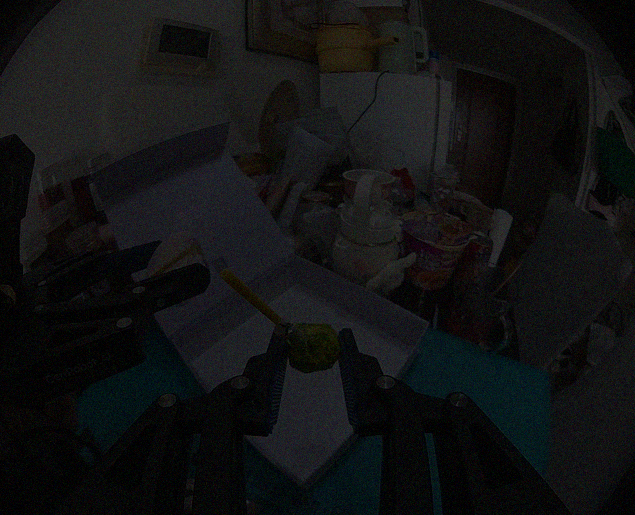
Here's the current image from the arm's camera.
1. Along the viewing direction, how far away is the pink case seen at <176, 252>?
0.149 m
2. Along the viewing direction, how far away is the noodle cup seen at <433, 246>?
0.355 m
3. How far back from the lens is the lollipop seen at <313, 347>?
0.101 m
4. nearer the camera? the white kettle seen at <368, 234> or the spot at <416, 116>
the white kettle seen at <368, 234>
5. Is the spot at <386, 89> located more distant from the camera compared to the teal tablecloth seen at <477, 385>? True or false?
true
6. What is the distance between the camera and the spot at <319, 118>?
0.487 m
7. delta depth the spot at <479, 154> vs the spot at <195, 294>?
2.610 m
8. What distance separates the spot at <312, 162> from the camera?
0.479 m
